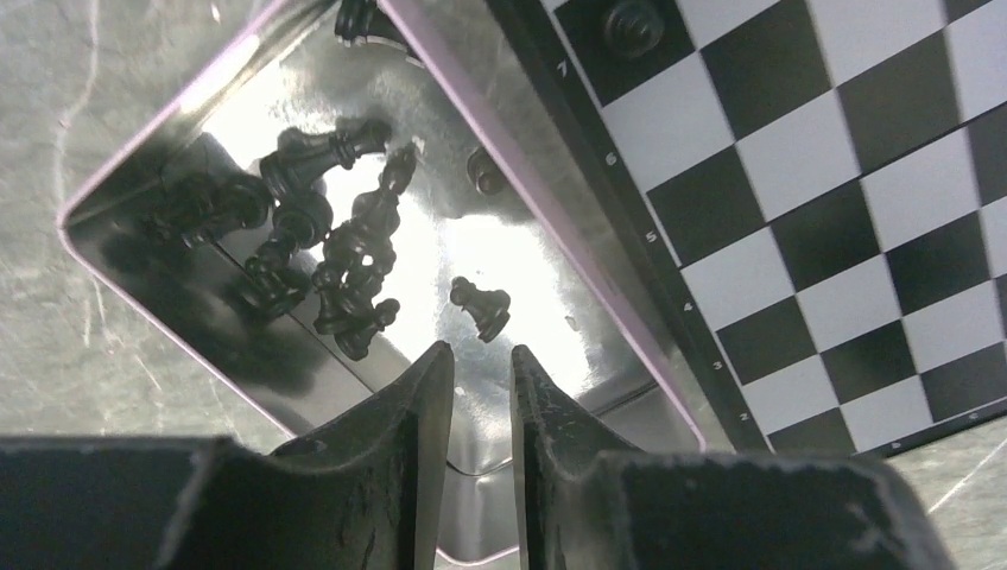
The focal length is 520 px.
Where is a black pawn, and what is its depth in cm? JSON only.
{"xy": [483, 303], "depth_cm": 20.6}
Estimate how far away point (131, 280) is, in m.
0.153
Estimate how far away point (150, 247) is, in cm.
16.4
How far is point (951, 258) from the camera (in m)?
0.182
